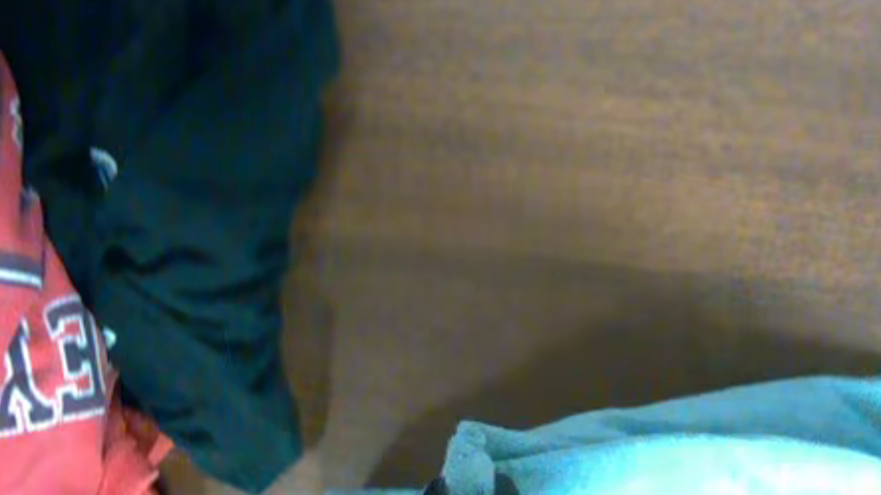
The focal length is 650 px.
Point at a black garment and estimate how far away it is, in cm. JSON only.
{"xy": [162, 18], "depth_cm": 23.5}
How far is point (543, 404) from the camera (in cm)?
24.7
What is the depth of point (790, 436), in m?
0.219
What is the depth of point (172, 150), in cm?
24.2
